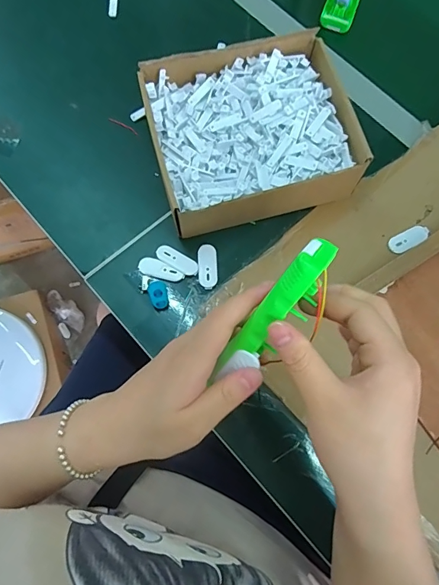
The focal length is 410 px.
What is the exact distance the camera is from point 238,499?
428mm

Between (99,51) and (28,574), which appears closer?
(28,574)

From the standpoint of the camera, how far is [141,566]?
9.34 inches

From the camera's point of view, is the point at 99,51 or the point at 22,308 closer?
the point at 99,51

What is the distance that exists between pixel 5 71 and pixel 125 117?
0.162 metres

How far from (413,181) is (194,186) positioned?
0.861 feet

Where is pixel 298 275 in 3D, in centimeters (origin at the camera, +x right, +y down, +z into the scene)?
(4.4, -1.0, 22.8)

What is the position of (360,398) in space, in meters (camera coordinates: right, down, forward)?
(0.077, 0.058, 0.223)

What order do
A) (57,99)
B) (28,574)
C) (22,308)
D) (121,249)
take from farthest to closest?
1. (22,308)
2. (57,99)
3. (121,249)
4. (28,574)

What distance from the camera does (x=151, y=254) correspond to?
1.470 feet

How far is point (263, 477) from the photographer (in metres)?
0.390

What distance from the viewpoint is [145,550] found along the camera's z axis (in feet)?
0.827

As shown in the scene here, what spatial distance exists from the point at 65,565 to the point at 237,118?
42.8 cm

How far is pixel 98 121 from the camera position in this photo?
0.493m

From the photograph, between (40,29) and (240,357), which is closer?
(240,357)

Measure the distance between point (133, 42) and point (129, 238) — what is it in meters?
0.289

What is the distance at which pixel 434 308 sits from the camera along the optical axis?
421 mm

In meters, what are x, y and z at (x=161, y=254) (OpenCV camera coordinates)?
(-0.062, -0.041, 0.440)

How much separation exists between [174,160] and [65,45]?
9.81 inches

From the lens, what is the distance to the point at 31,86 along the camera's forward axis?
1.633ft

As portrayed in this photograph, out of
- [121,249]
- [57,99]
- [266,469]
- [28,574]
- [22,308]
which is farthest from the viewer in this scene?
[22,308]

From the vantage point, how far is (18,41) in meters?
0.520

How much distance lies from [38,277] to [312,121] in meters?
0.981
